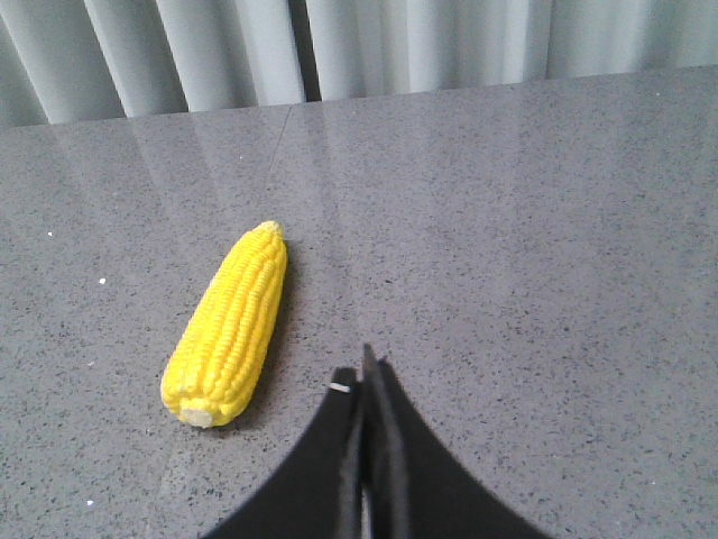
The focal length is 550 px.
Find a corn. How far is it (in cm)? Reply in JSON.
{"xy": [210, 376], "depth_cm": 29.9}
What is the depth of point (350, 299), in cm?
39.8
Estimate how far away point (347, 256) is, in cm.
43.9
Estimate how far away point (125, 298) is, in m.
0.426
